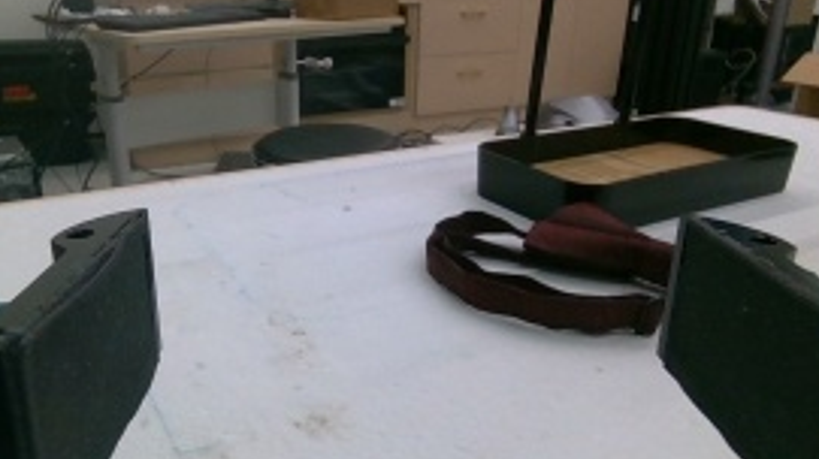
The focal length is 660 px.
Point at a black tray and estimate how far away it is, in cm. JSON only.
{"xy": [648, 197], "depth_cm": 35.8}
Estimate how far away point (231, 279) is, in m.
0.304
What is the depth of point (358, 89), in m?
2.966
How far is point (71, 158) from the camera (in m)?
2.639
